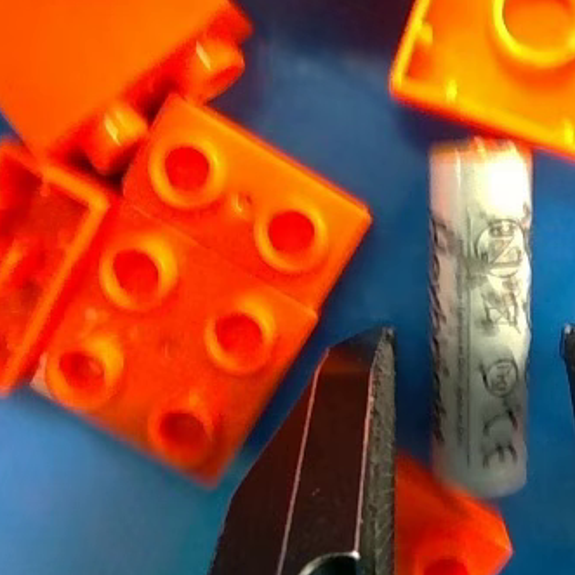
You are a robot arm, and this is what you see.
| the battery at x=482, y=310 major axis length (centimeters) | 5 |
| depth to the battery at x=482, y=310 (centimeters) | 9 |
